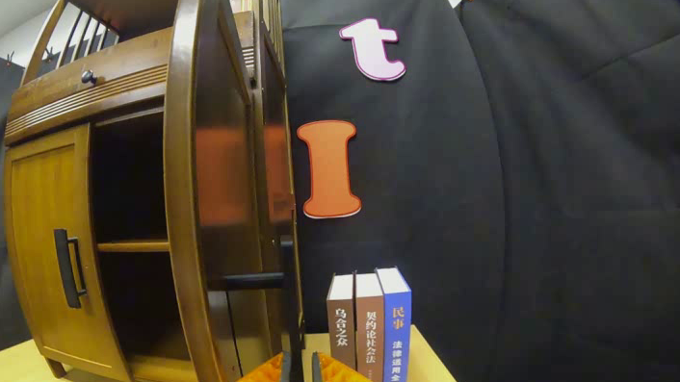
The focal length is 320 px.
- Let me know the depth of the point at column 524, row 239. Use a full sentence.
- The camera is separated from the point at column 524, row 239 by 82.4 centimetres.
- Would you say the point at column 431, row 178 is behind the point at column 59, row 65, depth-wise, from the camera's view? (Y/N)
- Y
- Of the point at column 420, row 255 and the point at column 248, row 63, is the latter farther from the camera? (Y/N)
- N
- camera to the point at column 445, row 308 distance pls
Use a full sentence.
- The camera is separated from the point at column 445, row 308 by 90.9 centimetres.
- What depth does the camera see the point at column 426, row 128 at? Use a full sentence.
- Measured from the camera, the point at column 426, row 128 is 95.2 centimetres away.
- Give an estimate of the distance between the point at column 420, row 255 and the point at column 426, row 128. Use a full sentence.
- A string stretched from the point at column 420, row 255 to the point at column 426, row 128 would measure 45.4 centimetres.
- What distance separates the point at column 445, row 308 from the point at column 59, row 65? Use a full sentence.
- A straight line from the point at column 445, row 308 to the point at column 59, row 65 would be 143.0 centimetres long.
